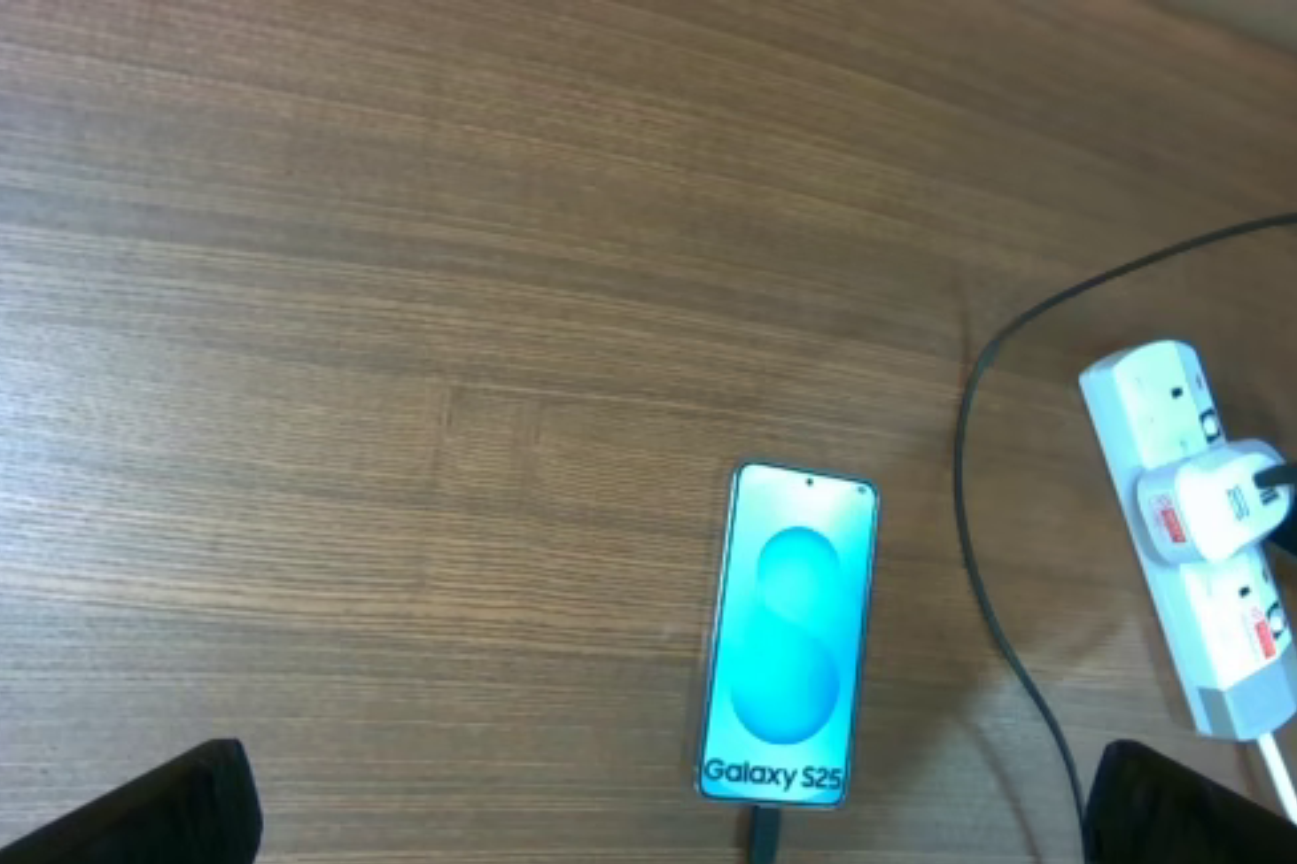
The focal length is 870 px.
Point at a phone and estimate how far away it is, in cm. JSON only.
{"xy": [782, 676], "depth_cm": 37.7}
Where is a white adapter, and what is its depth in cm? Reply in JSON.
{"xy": [1186, 469], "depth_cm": 40.7}
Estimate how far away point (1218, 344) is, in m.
0.484
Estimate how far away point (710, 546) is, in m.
0.382
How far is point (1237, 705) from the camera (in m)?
0.431
